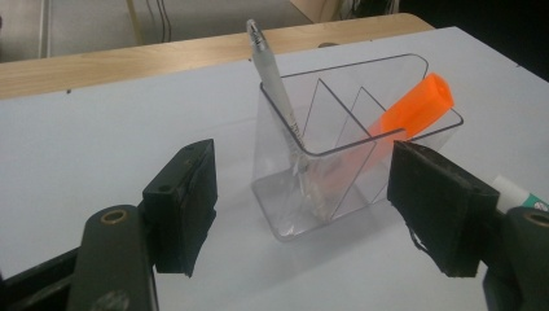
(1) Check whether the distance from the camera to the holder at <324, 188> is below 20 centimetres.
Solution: Yes.
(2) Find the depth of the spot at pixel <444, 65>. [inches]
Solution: 16.1 inches.
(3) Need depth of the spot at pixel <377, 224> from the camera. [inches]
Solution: 8.9 inches.
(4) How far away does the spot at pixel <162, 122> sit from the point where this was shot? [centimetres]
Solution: 27.1 centimetres.
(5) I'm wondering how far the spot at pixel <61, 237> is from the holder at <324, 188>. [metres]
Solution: 0.181 metres.
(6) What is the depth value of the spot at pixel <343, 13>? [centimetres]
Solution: 168.6 centimetres.
